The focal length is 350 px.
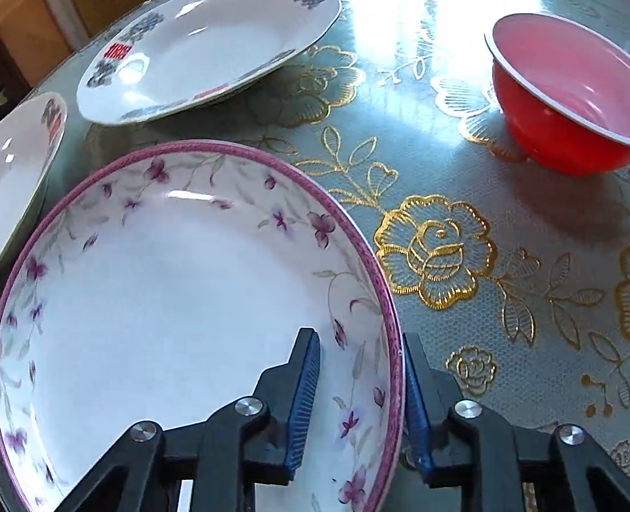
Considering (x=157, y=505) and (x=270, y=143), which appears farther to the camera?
(x=270, y=143)

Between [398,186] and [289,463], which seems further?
[398,186]

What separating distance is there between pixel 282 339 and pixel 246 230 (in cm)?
5.3

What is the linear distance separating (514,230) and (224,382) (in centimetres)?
15.0

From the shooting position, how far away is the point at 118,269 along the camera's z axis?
16.5 centimetres

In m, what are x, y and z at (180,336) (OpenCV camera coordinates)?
(-0.062, 0.037, 0.151)

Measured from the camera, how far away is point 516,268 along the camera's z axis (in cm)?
14.1

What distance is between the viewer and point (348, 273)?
13.4 cm

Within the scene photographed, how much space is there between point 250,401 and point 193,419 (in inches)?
2.77

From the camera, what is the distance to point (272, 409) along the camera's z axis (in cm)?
8.4

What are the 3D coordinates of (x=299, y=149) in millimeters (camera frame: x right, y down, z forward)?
(-9, -58, 187)

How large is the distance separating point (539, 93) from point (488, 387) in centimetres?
12.5

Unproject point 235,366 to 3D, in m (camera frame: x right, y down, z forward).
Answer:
(-0.035, 0.047, 0.142)

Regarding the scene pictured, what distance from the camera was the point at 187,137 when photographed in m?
0.21

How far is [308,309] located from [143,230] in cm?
9.9

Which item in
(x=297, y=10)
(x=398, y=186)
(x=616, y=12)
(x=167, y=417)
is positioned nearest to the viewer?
(x=167, y=417)

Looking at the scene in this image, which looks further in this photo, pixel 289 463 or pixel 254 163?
pixel 254 163

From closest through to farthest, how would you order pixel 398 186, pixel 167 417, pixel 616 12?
pixel 167 417
pixel 398 186
pixel 616 12

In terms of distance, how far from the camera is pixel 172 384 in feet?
0.47

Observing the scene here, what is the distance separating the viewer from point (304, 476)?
111 mm

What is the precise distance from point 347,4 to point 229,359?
305 millimetres

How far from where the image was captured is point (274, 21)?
0.757 ft

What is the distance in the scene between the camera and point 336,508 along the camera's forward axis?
102 millimetres
